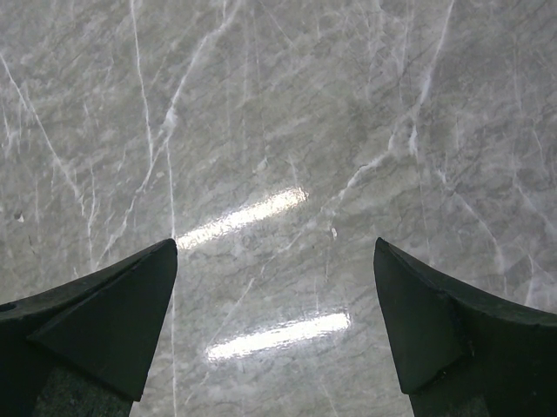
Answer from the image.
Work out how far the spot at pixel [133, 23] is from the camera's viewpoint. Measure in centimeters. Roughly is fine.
33 centimeters

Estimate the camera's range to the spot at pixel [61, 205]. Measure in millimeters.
371 millimeters

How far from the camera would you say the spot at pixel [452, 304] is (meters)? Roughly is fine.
0.08 meters

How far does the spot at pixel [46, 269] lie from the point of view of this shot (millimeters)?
384 millimeters

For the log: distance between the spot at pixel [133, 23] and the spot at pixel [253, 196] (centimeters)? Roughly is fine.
21 centimeters

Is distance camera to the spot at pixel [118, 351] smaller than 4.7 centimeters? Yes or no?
no

